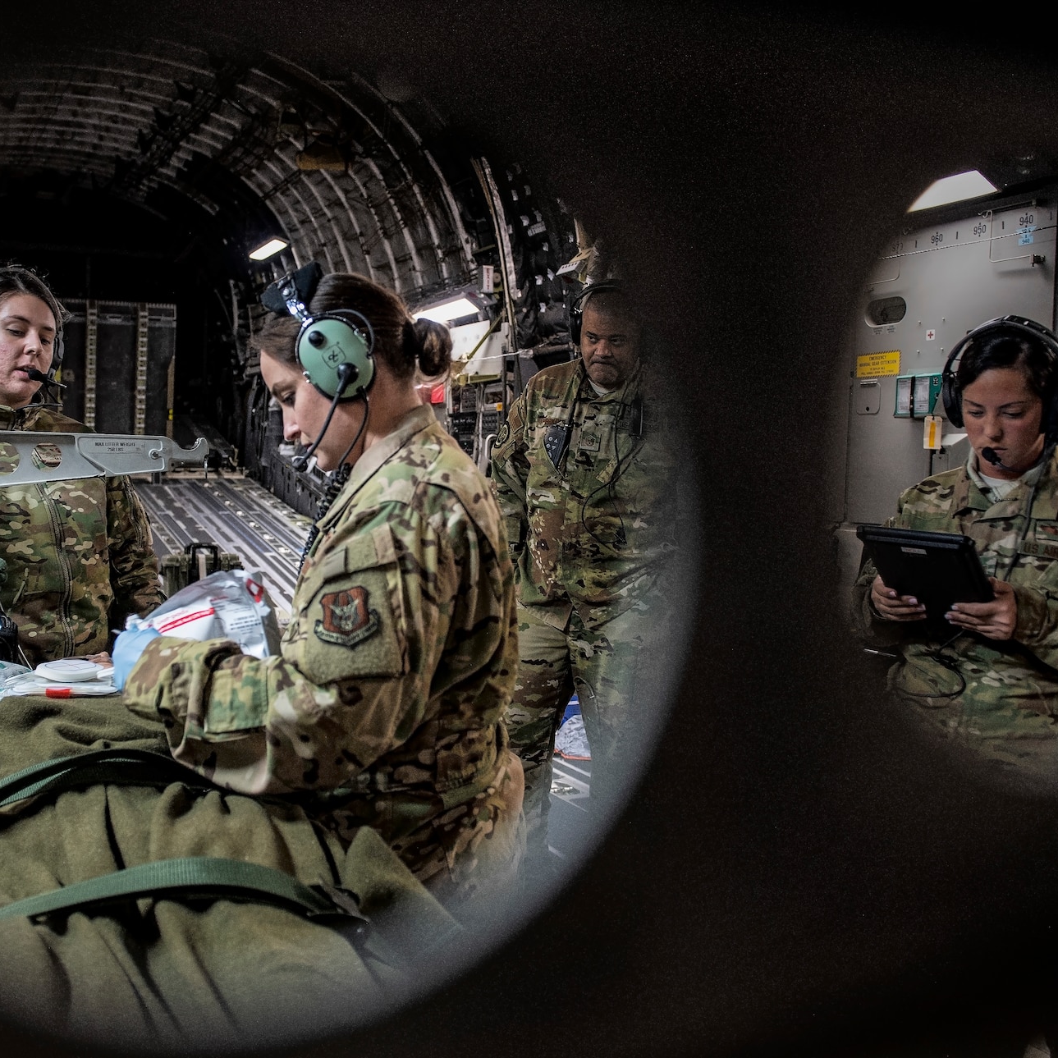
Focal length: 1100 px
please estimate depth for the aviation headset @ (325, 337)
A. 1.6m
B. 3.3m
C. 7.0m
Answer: A.
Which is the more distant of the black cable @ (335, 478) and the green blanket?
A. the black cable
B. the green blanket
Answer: A.
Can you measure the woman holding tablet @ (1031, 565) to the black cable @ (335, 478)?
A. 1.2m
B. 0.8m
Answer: A.
